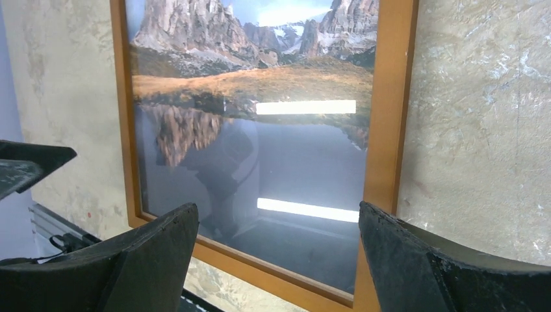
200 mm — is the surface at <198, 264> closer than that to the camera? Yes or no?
no

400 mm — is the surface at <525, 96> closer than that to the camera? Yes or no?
yes

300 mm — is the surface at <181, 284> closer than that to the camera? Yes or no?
yes

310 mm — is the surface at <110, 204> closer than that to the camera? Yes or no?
no

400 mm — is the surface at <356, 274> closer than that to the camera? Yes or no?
yes

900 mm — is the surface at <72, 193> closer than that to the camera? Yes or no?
yes

